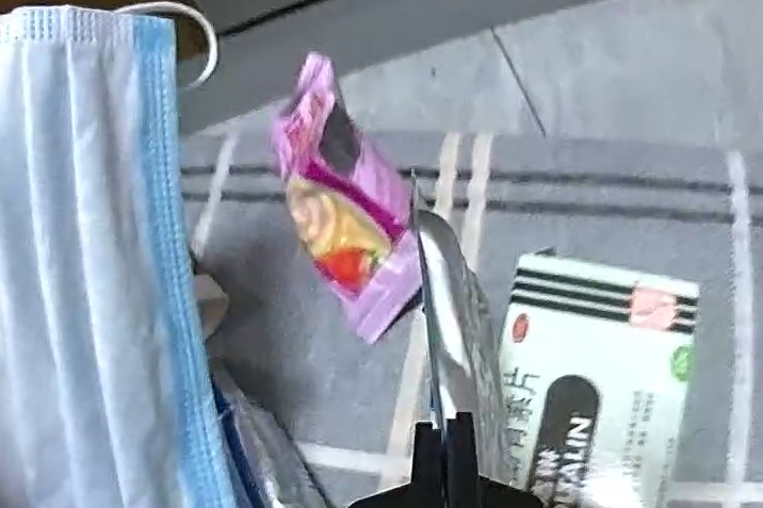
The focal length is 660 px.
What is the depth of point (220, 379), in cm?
24.2
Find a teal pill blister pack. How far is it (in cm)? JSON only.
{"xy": [445, 280], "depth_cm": 14.4}
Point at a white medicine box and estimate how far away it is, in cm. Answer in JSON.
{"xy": [595, 397], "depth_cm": 22.3}
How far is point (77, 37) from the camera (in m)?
0.146
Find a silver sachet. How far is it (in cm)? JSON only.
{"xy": [286, 482], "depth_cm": 22.4}
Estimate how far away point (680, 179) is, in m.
0.271
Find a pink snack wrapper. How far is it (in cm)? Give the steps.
Position in the image: (339, 216)
Endpoints: (294, 227), (393, 166)
Size in the image = √((393 − 294)² + (227 − 166)²) = 116 px
Physical size ≈ 4.6 cm
Depth = focal length × physical size / size in the image = 660 × 4.6 / 116 = 26.2 cm
